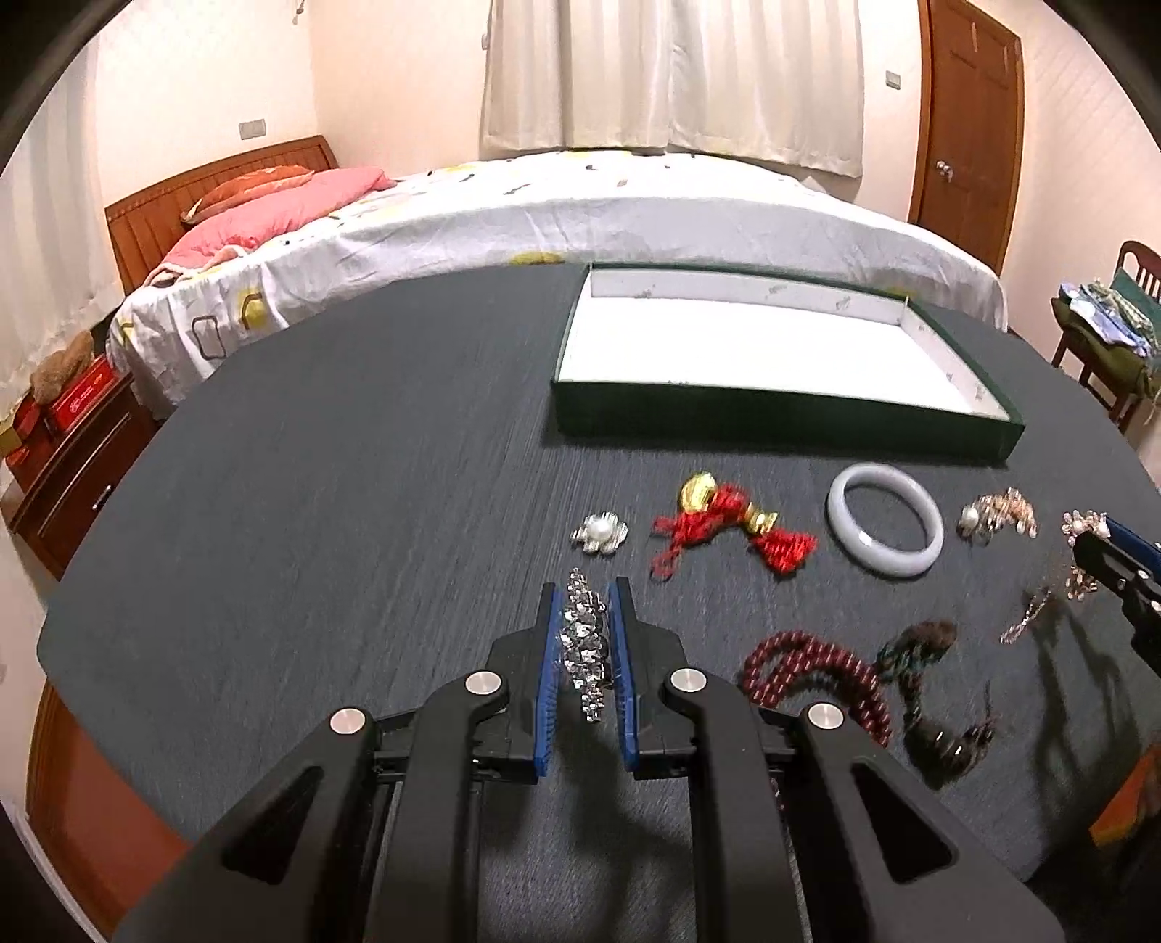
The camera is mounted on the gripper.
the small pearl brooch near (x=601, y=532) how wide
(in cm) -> 1.9 centimeters.
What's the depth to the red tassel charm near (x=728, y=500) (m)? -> 0.195 meters.
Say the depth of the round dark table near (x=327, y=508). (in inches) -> 8.6 inches.
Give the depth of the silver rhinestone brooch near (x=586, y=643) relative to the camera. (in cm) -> 11.6 centimeters.
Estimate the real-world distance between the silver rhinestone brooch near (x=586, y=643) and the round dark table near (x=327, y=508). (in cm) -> 17.9 centimeters.
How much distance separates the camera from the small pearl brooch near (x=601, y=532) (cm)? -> 19.1 centimeters.
